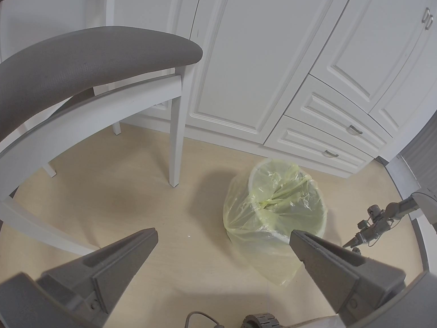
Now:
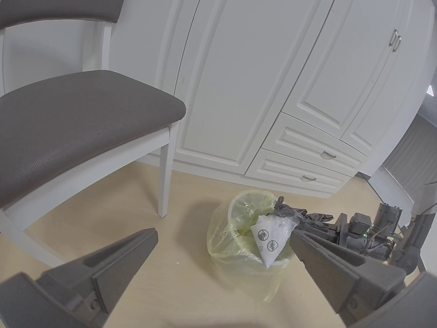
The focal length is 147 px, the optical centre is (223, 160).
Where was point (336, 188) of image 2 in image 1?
[356, 169]
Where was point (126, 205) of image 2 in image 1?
[136, 174]
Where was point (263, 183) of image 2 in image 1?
[282, 155]
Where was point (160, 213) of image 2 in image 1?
[172, 182]
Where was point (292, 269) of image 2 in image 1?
hidden
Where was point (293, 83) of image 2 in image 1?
[324, 42]
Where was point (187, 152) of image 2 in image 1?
[202, 117]
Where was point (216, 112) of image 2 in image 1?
[235, 71]
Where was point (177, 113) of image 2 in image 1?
[191, 52]
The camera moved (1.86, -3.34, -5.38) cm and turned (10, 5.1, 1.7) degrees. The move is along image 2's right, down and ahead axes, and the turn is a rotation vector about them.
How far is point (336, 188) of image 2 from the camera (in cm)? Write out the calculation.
Match in image 1: (356, 169)
Lens distortion: too large to triangulate
Depth ~ 91.3 cm
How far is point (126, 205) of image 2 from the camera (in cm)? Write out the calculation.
Match in image 1: (136, 174)
Lens distortion: too large to triangulate
Depth ~ 49.2 cm
